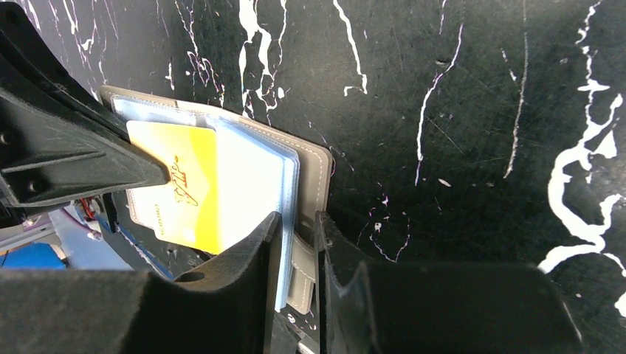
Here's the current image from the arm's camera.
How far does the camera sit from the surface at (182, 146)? 178 mm
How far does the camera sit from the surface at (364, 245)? 146 mm
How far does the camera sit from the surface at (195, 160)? 179 mm
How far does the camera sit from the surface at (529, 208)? 98 mm
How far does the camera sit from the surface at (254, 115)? 161 mm
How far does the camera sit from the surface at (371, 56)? 113 mm
